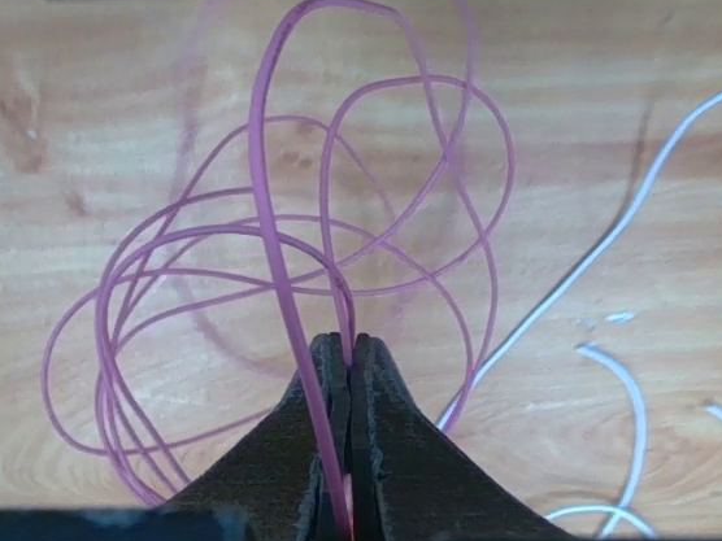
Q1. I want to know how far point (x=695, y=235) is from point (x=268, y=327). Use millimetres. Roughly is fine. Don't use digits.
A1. One hundred forty-eight millimetres

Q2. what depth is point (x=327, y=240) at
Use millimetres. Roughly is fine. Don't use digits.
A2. Two hundred eighty millimetres

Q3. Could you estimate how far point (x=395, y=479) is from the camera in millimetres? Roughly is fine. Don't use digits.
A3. Eighty-five millimetres

